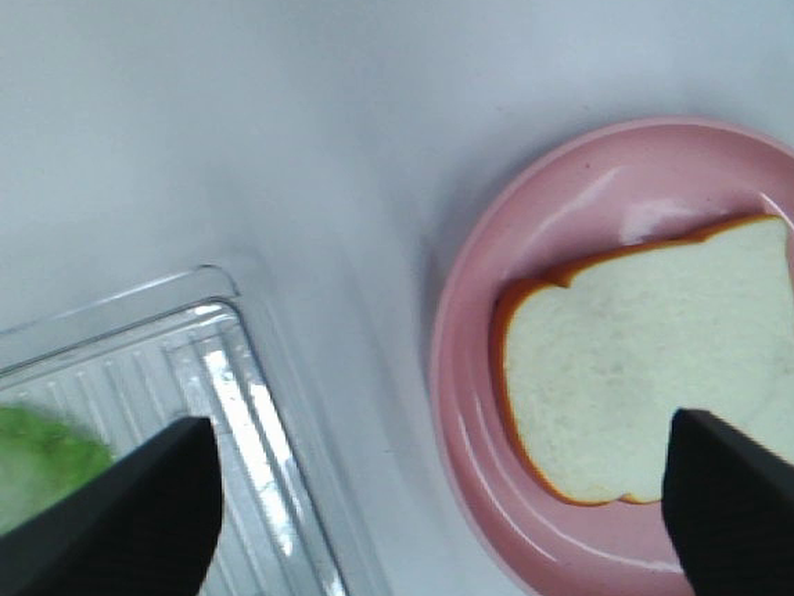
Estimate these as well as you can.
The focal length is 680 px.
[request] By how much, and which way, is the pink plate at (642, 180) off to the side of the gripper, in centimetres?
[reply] 8.9 cm to the right
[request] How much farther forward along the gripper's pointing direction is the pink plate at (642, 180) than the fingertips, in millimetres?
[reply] approx. 187 mm
